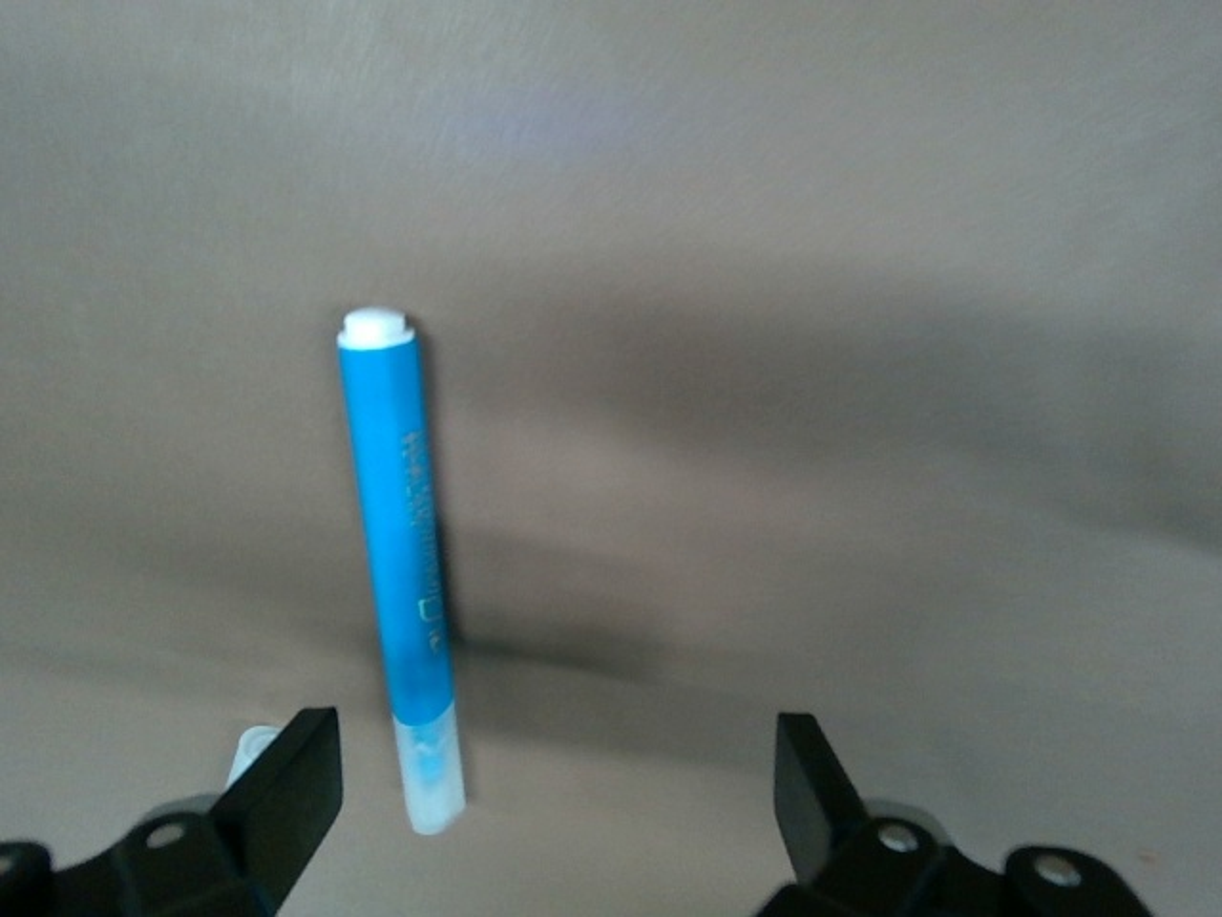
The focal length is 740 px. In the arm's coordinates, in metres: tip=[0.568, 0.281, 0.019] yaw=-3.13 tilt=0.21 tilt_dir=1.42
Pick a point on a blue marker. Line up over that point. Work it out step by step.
Blue marker: at (405, 554)
Spot straight below the gripper: (573, 678)
Gap right in the picture ≈ -0.035 m
Gap up in the picture ≈ 0.038 m
Picture right, in the arm's axes = (cos(yaw), sin(yaw)) = (cos(-3.13), sin(-3.13)) = (-1.000, -0.012)
Picture up, in the arm's axes = (-sin(yaw), cos(yaw)) = (0.012, -1.000)
Move = gap right · picture right + gap up · picture up = -0.035 · (-1.000, -0.012) + 0.038 · (0.012, -1.000) = (0.035, -0.038) m
Target = tip + move = (0.568, 0.281) + (0.035, -0.038) = (0.603, 0.243) m
Length of the move = √(0.035² + (-0.038)²) = 0.052 m
Lined up already (within 0.02 m)? 0.052 ≥ 0.02, so no
